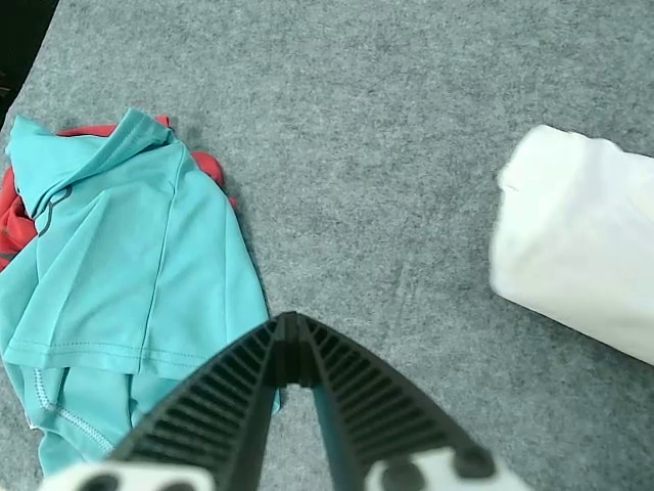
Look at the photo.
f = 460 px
Give me the direct distance from pixel (425, 40) to pixel (131, 381). (in mm) Roughly is fine.
320mm
At what distance from the camera does pixel (300, 418) appear? (in mm) Roughly is fine.
302mm
Let me know the depth of pixel (425, 40). (in mm) Roughly is fine.
343mm
Is pixel (632, 32) at less than 700mm from the camera? Yes or no?
Yes
Roughly how far is pixel (500, 418) from pixel (304, 239) in the actual scene? (in mm) Roughly is fine.
169mm
Is pixel (500, 418) or is pixel (304, 239) the farther one from the camera?
Pixel (304, 239)
Check whether the distance from the camera to pixel (189, 337) is below 200mm. Yes or no?
No
Length of the straight line joining pixel (189, 337) and pixel (632, 32)? (in mm) Roughly is fine.
367mm
